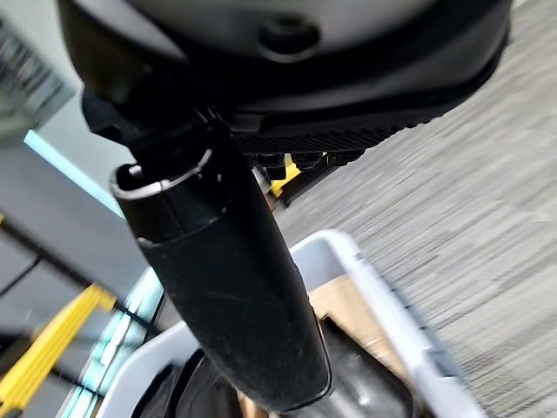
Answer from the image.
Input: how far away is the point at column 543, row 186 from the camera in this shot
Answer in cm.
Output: Approx. 77.5 centimeters
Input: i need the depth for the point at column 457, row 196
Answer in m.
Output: Approx. 0.964 meters
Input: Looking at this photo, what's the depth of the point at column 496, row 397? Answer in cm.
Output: Approx. 52.3 centimeters
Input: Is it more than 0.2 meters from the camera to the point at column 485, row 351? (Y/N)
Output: Y
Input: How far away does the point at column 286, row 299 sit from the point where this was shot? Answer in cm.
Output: Approx. 7.0 centimeters
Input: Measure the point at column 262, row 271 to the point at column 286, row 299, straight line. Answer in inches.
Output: Approx. 0.5 inches
